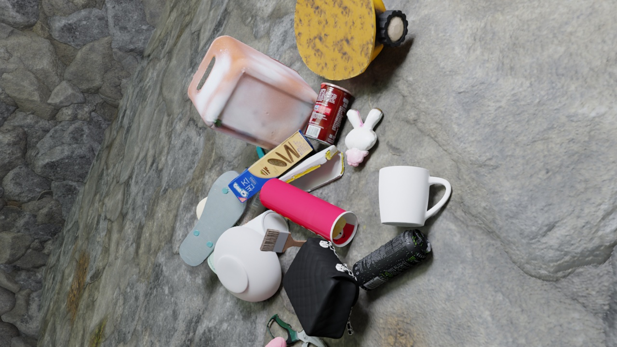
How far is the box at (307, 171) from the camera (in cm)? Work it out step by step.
Opposite edges: (287, 183), (342, 152)
Actual size across the line of sight ≈ 13.8 cm
Apparent size = √((342 - 287)² + (183 - 152)²) = 63 px
Focal length ≈ 440 px
Depth = focal length × actual size / apparent size = 440 × 13.8 / 63 = 96.4 cm
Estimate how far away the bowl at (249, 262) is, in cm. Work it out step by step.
Opposite edges: (247, 227), (247, 301)
Actual size across the line of sight ≈ 16.1 cm
Apparent size = 301 - 227 = 74 px
Depth = focal length × actual size / apparent size = 440 × 16.1 / 74 = 95.7 cm
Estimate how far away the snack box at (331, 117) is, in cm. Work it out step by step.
Opposite edges: (338, 86), (317, 141)
Actual size across the line of sight ≈ 12.8 cm
Apparent size = √((338 - 317)² + (141 - 86)²) = 59 px
Depth = focal length × actual size / apparent size = 440 × 12.8 / 59 = 95.5 cm
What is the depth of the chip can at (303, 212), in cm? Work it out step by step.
Opposite edges: (261, 188), (355, 235)
Actual size across the line of sight ≈ 20.9 cm
Apparent size = √((355 - 261)² + (235 - 188)²) = 105 px
Depth = focal length × actual size / apparent size = 440 × 20.9 / 105 = 87.6 cm
